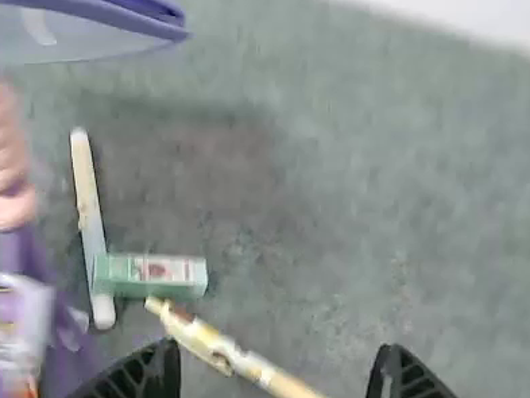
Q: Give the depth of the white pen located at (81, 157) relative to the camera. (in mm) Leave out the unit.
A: 379
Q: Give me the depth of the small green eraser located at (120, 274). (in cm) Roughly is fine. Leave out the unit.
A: 31
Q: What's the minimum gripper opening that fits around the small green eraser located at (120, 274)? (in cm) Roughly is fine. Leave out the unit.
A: 2
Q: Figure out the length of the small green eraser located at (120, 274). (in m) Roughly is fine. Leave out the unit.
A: 0.06
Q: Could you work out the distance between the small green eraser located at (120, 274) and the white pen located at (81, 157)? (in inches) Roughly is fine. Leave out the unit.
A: 4
